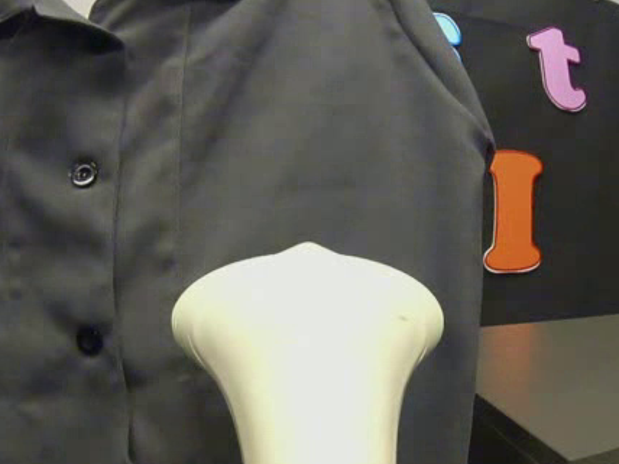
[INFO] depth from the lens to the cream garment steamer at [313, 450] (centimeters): 10.7
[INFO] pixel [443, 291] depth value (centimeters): 23.4
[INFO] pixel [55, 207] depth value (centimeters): 22.7
